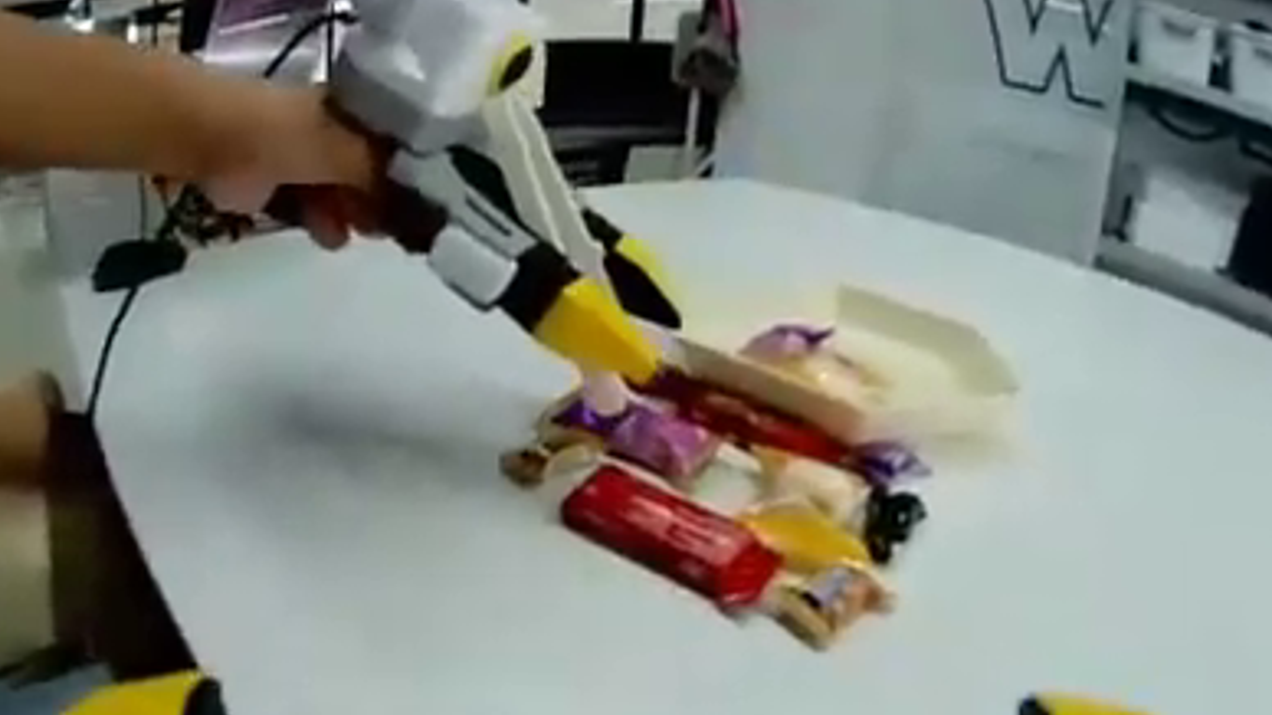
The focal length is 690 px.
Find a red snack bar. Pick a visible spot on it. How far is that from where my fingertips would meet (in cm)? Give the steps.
Where the fingertips would meet: pixel (670, 663), depth ≈ 12.8 cm
Red snack bar: pixel (624, 510), depth ≈ 24.9 cm
Ahead = object depth − fingertip depth = 24.9 − 12.8 = 12.1 cm
Right of the fingertips ≈ -0.7 cm
Down from the fingertips ≈ -0.9 cm
Total distance = √(ahead² + right² + down²) = √(12.1² + (-0.7)² + (-0.9)²) = 12.2 cm
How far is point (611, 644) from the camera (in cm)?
20.6
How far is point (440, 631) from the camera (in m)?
0.20
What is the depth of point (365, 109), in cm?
24.2
